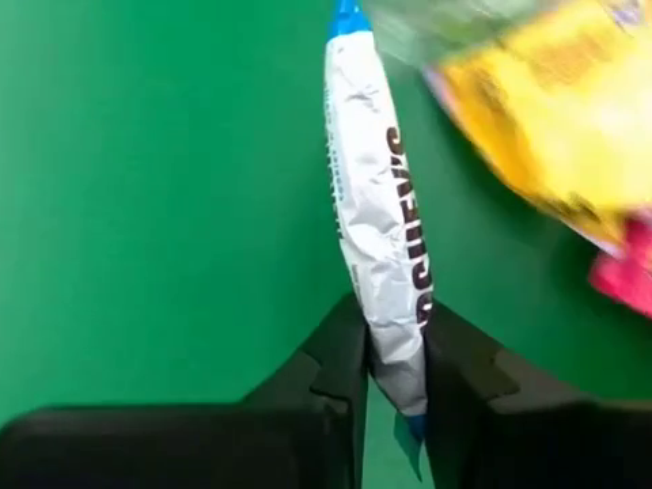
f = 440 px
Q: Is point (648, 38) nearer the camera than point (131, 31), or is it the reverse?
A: point (648, 38)
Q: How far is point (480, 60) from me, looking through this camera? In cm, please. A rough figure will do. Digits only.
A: 13
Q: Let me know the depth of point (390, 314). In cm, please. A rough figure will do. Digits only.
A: 8
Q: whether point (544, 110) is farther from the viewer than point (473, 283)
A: no
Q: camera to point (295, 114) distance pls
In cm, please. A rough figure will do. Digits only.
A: 14
